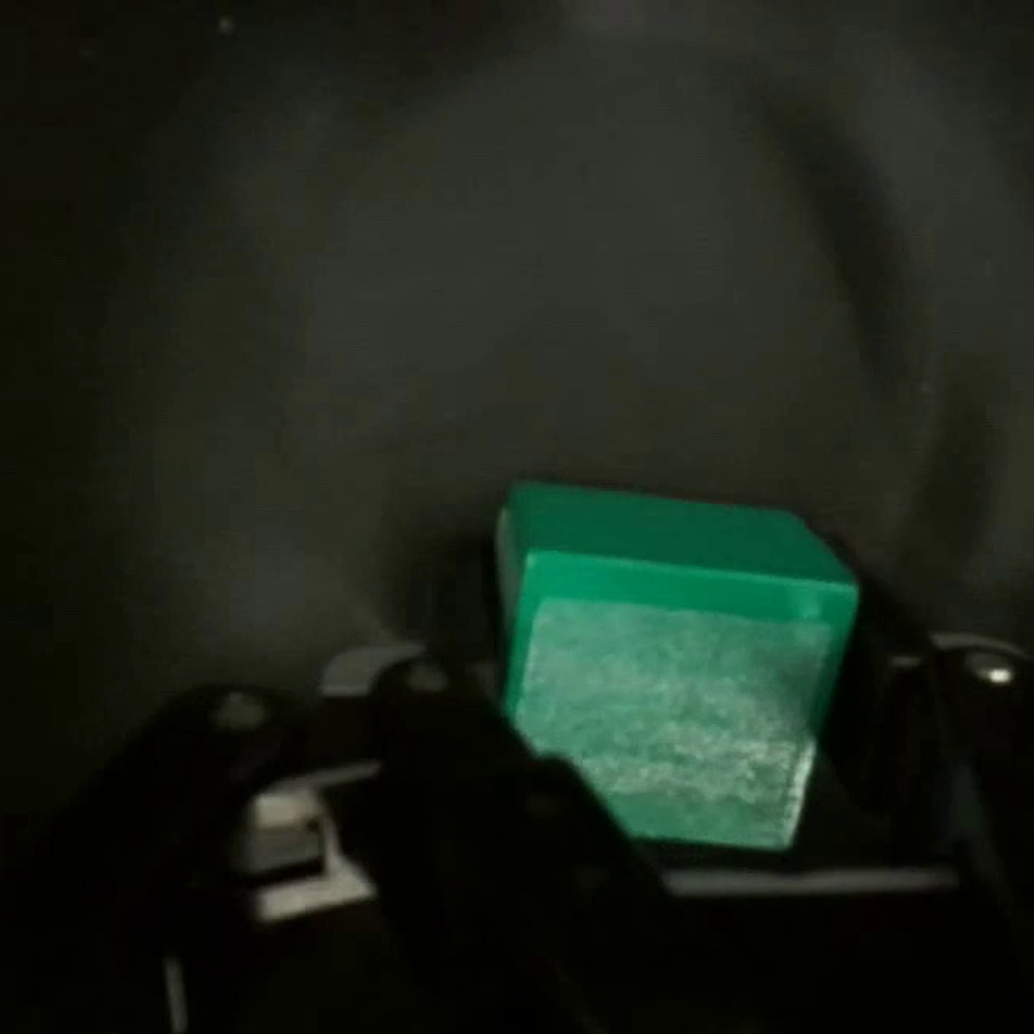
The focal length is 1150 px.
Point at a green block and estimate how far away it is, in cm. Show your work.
Position in the image: (677, 600)
Edge pixels: (508, 649), (832, 689)
Span in the image = sqrt((832 - 508)^2 + (689 - 649)^2) = 326 px
Physical span: about 4.2 cm
Depth = focal length * physical span / span in the image = 1150 * 4.2 / 326 = 14.8 cm
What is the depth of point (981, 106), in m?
0.160
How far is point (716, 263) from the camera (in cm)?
17.1
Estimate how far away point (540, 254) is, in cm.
16.9
